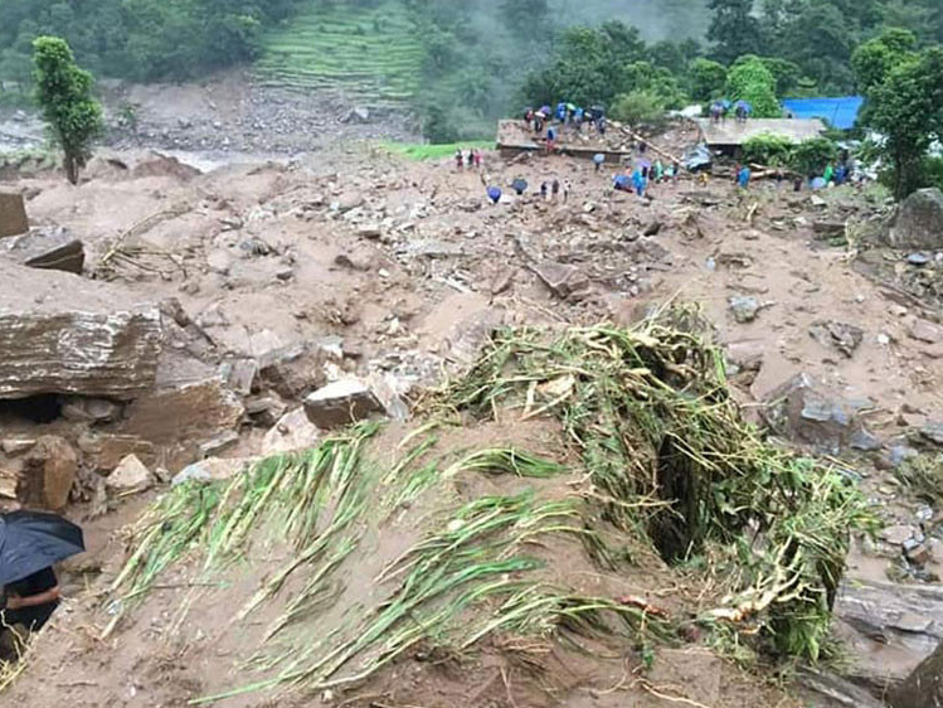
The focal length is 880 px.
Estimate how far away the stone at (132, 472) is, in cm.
628.5
